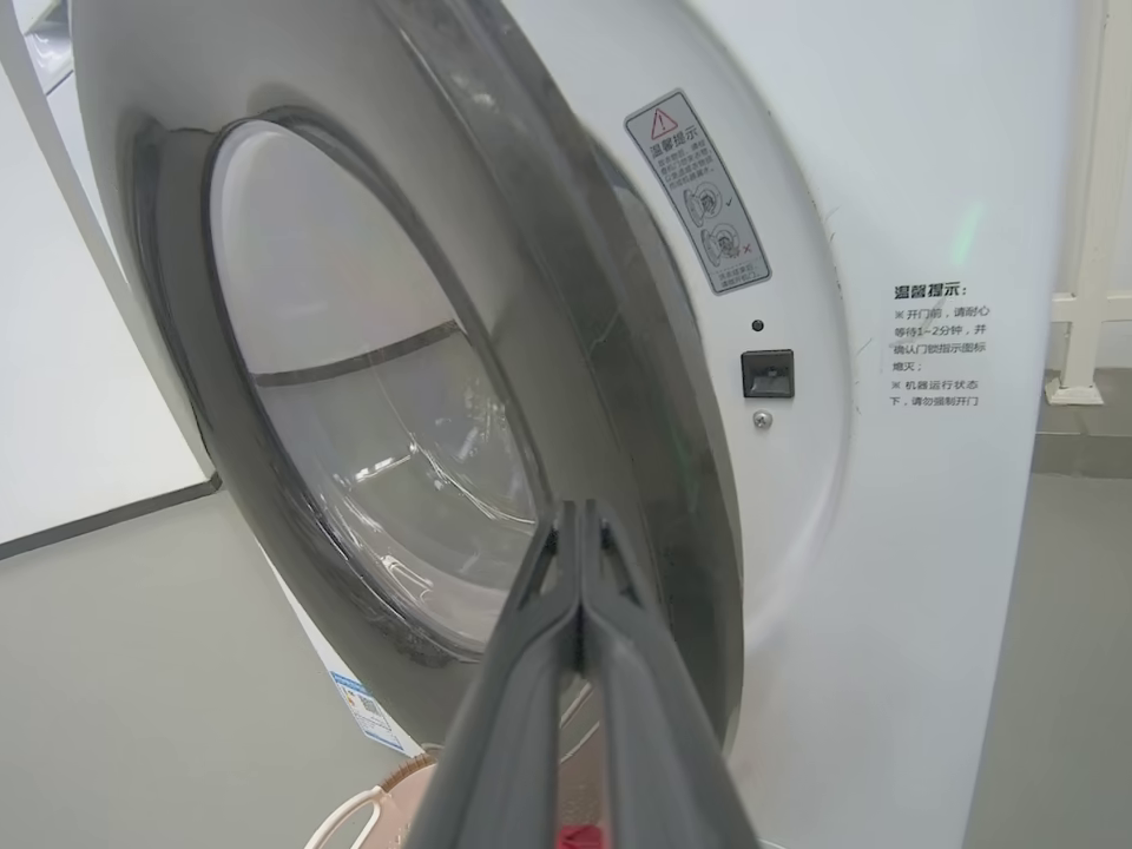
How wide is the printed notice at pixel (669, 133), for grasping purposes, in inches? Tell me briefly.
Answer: Best guess: 0.9 inches.
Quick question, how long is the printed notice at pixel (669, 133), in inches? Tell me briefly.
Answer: close to 3.2 inches
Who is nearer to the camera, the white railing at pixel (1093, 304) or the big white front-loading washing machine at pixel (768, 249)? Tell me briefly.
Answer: The big white front-loading washing machine.
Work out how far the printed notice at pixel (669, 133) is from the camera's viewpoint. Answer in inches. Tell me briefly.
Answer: Looks like 9.2 inches.
